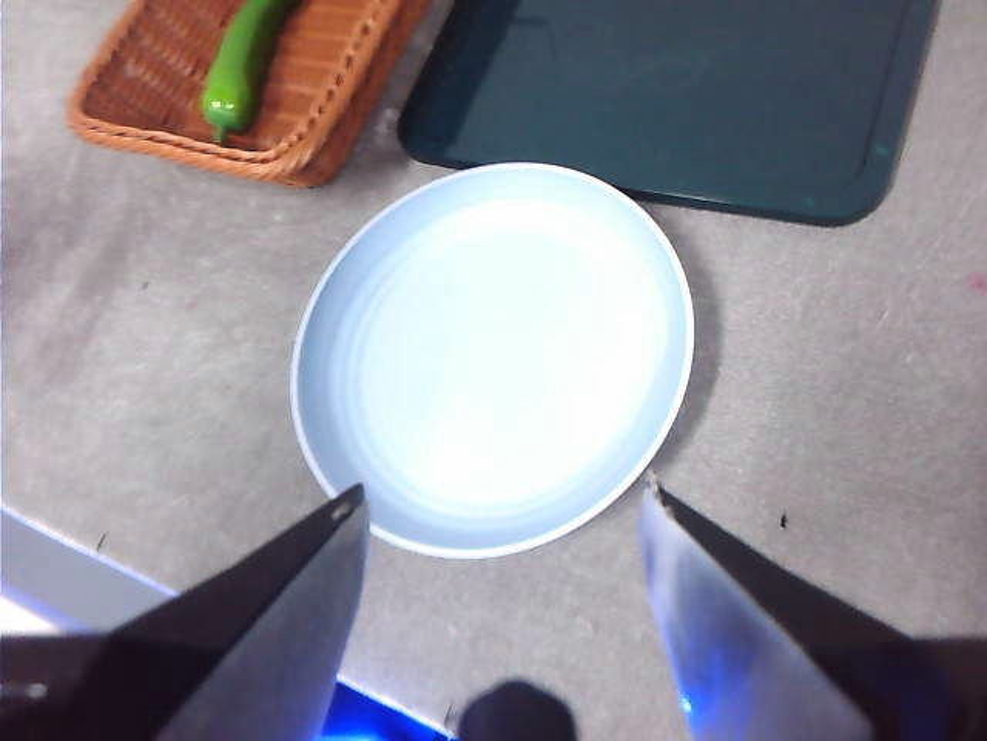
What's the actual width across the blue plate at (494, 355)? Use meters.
About 0.198m across.
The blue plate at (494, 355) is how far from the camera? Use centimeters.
It's roughly 35.1cm from the lens.
